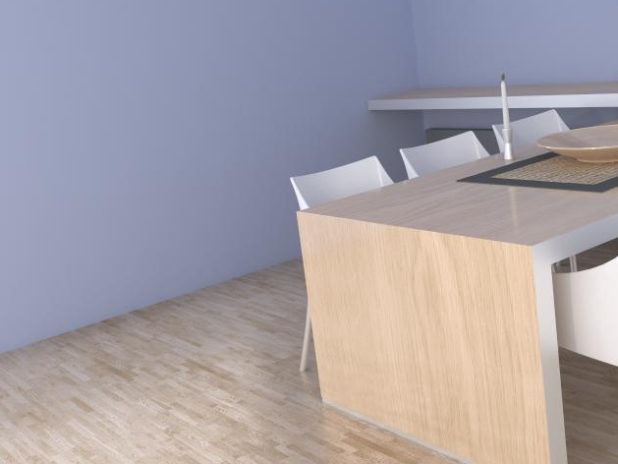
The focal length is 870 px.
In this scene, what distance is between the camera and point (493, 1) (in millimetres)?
5091

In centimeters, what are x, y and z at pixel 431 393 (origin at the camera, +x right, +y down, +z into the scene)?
(37, 49, 274)

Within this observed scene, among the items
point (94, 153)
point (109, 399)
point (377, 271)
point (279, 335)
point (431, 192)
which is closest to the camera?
point (377, 271)

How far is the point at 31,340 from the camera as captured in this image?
429cm

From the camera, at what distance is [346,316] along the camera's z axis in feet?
9.80

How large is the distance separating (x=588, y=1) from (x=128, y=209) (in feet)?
8.67

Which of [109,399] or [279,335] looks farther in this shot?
[279,335]

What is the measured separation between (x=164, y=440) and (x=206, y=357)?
0.77 m

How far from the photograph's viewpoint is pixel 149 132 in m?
4.56

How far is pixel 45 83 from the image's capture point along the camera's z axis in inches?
165

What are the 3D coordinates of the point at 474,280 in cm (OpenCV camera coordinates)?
(46, 13, 247)

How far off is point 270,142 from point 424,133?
4.08 ft

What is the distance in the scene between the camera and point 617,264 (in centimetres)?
229

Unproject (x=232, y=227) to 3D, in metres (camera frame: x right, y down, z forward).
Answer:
(-0.44, -0.03, 4.95)

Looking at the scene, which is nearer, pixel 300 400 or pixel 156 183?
pixel 300 400

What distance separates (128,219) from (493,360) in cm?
255

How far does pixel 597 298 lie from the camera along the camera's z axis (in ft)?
7.73

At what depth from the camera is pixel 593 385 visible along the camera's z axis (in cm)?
311

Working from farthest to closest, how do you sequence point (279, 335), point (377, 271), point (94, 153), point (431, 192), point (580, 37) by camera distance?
point (580, 37)
point (94, 153)
point (279, 335)
point (431, 192)
point (377, 271)

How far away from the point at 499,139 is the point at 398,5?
6.18ft

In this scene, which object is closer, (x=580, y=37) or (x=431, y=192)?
(x=431, y=192)

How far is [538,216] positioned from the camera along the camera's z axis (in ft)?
8.42

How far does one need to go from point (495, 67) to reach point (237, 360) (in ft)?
8.32
